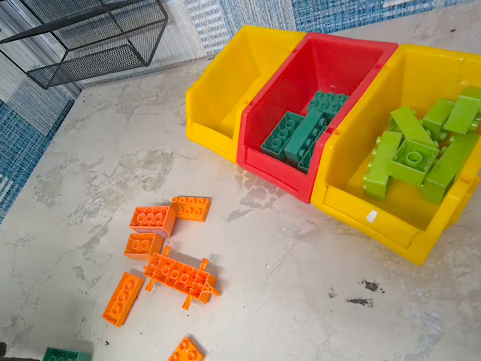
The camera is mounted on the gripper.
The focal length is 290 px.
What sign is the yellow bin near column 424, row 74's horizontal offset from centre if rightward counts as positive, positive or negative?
Positive

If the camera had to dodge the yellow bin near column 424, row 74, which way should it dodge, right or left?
Left

